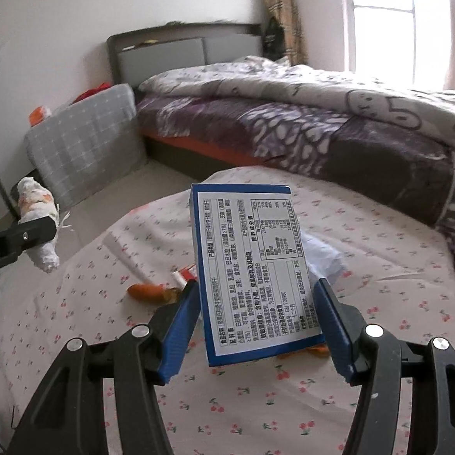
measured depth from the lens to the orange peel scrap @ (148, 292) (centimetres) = 27.5
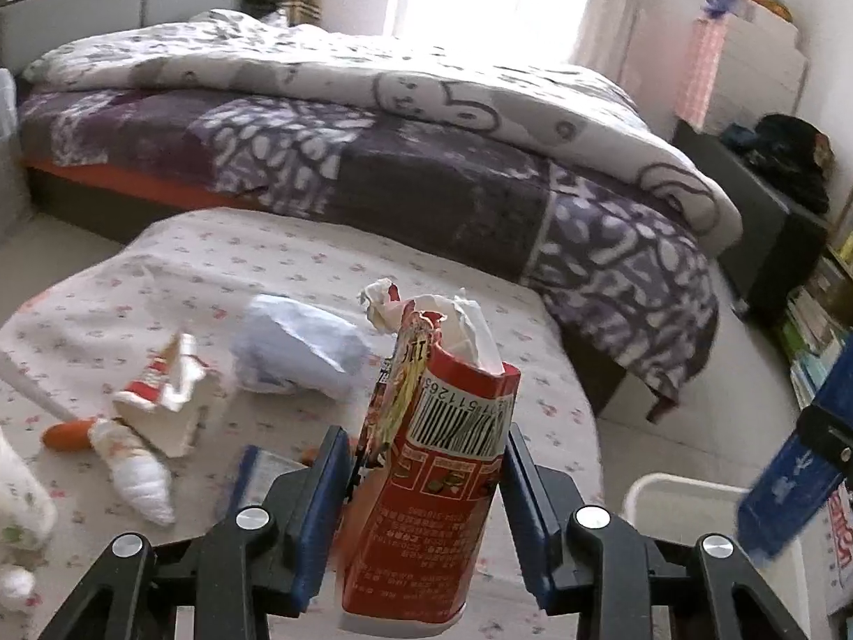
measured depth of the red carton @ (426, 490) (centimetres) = 9.2
